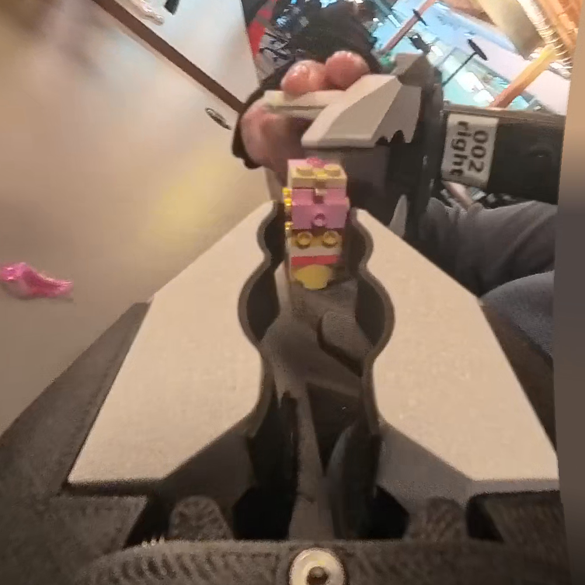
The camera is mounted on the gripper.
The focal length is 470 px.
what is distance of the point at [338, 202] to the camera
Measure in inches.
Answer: Roughly 5.2 inches from the viewpoint.
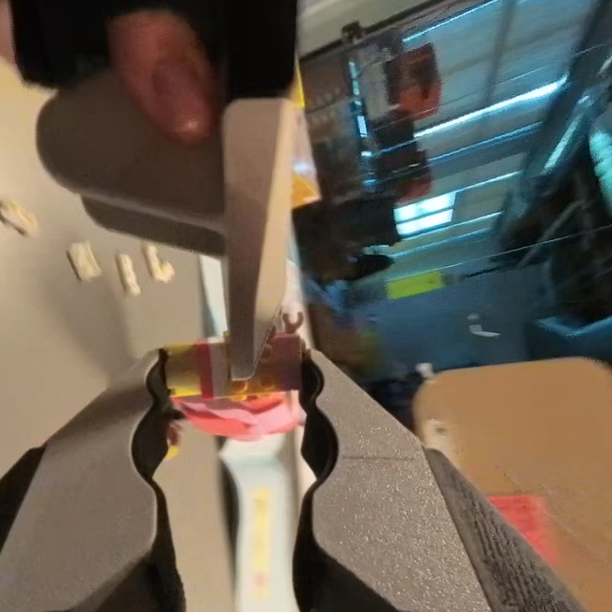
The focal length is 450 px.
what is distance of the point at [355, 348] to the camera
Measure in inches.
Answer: Roughly 139.4 inches from the viewpoint.
